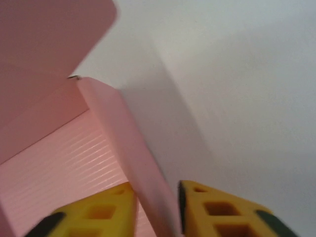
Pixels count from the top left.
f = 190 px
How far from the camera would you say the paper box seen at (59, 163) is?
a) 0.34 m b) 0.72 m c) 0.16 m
c)
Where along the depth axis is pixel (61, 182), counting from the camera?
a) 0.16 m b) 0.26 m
a)
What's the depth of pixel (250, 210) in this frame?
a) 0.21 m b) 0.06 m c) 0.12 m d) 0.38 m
b)
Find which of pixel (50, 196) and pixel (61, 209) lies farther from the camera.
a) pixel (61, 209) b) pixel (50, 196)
b)
